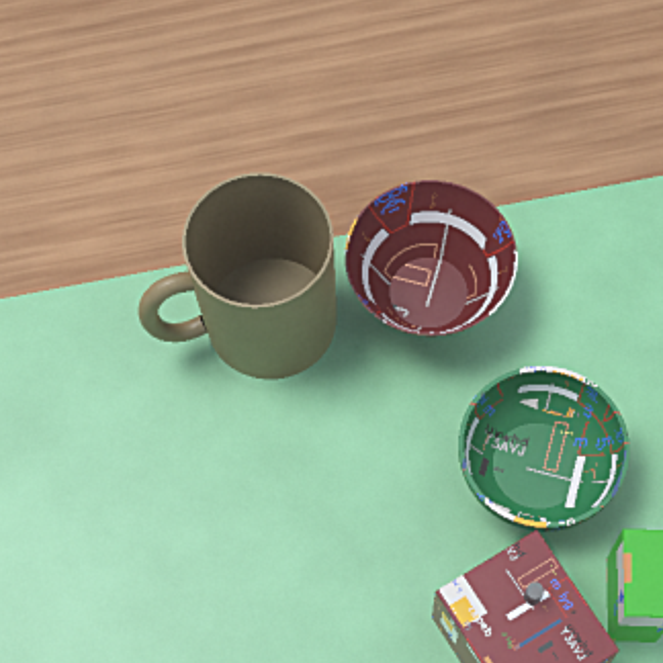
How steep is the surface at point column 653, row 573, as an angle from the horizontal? 0°
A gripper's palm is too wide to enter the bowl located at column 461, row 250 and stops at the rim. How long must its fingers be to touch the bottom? 4.2 cm
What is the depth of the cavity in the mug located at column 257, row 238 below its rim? 8.5 cm
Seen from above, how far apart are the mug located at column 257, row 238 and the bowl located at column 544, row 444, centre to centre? 16.0 cm
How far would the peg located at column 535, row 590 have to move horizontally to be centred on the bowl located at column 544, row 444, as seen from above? 8.0 cm
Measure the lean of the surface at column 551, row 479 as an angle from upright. 90°
